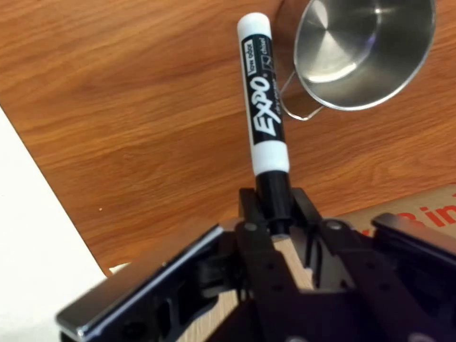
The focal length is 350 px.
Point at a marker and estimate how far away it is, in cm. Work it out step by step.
Pixel: (265, 119)
Edges: (248, 125), (282, 121)
Size in pixels = √((282 − 248)² + (125 − 121)²) = 34 px
True size ≈ 1.6 cm
Distance = focal length × true size ÷ size in pixels = 350 × 1.6 ÷ 34 = 16.5 cm
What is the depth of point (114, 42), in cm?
27.7
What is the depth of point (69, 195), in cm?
33.7
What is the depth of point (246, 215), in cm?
13.8
